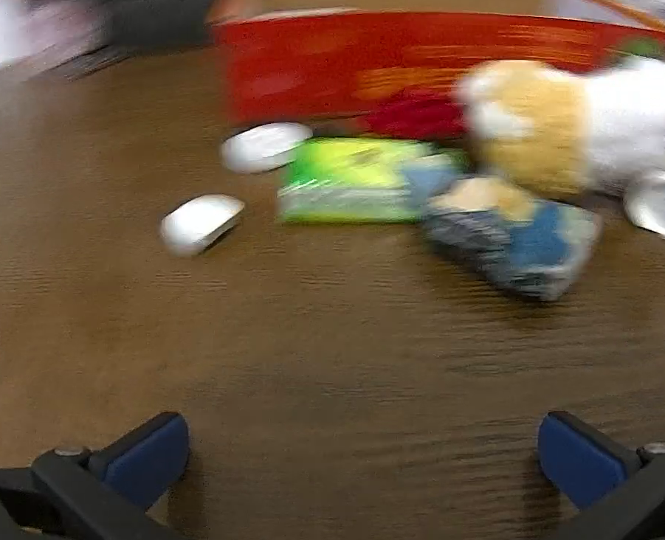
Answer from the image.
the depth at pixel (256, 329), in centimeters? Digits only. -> 19.7
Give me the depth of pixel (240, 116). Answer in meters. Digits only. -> 0.343
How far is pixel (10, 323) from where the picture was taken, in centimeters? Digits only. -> 20.2
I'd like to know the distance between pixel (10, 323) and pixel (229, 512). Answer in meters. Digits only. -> 0.132
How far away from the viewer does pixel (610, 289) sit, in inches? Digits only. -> 8.1
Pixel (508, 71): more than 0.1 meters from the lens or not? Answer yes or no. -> Yes
